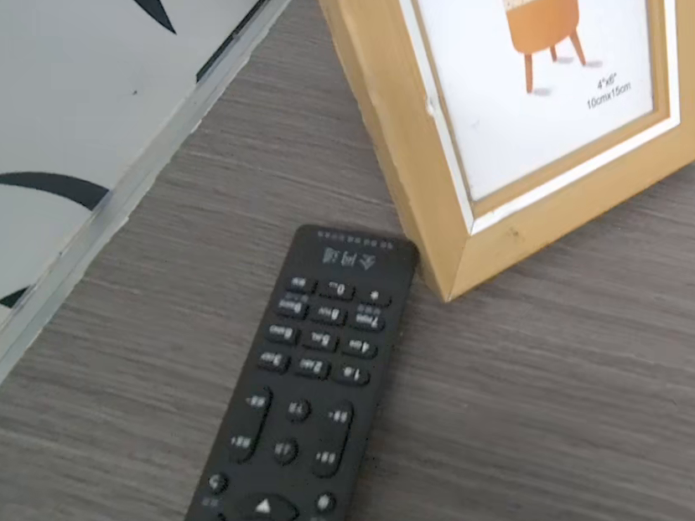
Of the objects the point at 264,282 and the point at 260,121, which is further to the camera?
the point at 260,121

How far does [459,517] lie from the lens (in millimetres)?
173

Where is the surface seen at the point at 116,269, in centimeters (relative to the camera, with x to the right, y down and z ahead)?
(-8.5, 0.5, 26.6)

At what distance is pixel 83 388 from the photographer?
0.234m

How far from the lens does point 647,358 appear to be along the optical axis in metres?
0.188

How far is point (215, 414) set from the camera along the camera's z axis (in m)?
0.216

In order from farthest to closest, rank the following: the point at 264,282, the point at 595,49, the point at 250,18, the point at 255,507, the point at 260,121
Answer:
1. the point at 250,18
2. the point at 260,121
3. the point at 264,282
4. the point at 595,49
5. the point at 255,507

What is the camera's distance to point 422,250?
0.207 metres

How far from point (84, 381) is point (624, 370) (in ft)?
0.637

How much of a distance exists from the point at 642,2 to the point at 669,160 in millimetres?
59

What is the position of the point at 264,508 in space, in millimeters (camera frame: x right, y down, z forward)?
(-23, 68, 173)

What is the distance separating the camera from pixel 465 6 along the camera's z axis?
0.617 ft

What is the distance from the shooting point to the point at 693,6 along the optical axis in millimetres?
200

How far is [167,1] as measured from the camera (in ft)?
1.274

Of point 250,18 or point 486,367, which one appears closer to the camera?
point 486,367

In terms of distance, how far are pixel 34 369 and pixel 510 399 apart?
16.9 centimetres

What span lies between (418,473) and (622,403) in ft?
0.250

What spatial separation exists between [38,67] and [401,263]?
217 mm

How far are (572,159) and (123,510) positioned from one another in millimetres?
191

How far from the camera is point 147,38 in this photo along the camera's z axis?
0.380 meters

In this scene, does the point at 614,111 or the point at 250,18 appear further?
the point at 250,18

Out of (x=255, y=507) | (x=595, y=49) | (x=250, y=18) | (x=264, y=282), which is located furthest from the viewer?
(x=250, y=18)

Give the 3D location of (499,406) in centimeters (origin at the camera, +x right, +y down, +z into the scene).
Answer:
(5.3, 4.8, 19.1)
